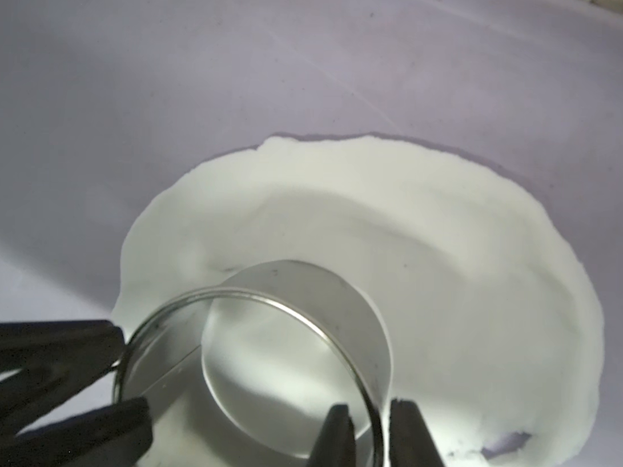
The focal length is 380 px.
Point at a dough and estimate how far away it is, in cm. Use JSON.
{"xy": [430, 231], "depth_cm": 11.9}
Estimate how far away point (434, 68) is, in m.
0.12
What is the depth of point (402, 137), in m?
0.12
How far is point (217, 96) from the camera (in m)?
0.13
